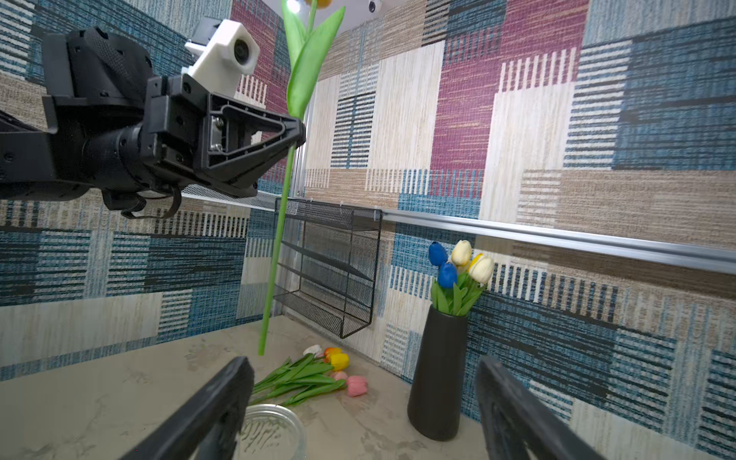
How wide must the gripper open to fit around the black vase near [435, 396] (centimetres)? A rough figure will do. 9
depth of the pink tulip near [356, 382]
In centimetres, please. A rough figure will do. 55
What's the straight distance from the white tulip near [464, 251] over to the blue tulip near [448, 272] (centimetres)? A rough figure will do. 5
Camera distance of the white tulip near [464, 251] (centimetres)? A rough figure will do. 48
